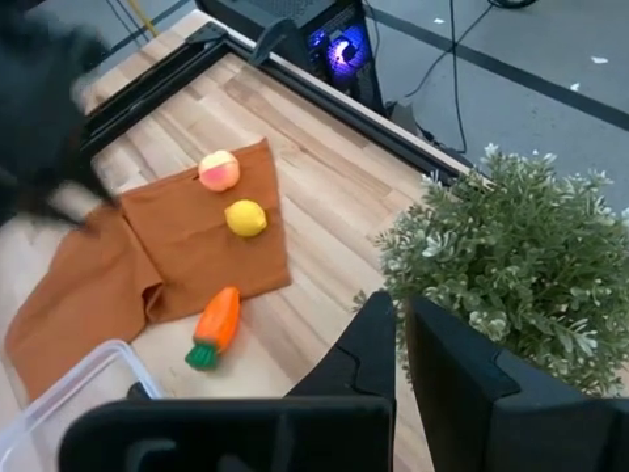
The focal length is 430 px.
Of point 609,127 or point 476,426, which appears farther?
point 609,127

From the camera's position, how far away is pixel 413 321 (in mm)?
90

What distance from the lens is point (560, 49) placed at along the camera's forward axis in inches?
64.09

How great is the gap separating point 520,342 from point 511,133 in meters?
1.451

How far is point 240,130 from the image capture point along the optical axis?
64.9 centimetres

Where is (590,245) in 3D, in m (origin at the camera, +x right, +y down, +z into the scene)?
(0.155, 0.006, 0.228)

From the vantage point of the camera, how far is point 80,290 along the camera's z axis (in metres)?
0.562

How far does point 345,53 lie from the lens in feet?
3.819

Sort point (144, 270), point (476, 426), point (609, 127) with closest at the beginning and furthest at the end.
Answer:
1. point (476, 426)
2. point (144, 270)
3. point (609, 127)

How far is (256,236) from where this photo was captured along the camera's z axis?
0.535 m

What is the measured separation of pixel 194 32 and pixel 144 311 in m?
0.521

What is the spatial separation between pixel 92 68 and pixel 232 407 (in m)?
0.314

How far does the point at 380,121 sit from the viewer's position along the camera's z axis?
1.867 ft

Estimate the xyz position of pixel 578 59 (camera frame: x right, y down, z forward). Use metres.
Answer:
(1.023, -0.684, 1.574)

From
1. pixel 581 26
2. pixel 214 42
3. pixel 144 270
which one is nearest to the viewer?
pixel 144 270

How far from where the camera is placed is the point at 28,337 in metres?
0.544

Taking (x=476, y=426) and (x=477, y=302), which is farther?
(x=477, y=302)

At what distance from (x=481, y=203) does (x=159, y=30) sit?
9.300ft

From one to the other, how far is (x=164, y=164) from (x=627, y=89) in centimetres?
161.8

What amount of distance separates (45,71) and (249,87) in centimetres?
49.0

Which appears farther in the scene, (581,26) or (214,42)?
(581,26)

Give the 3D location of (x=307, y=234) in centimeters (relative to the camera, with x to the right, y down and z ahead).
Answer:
(-0.8, -0.2, 52.3)

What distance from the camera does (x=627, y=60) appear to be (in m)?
1.508
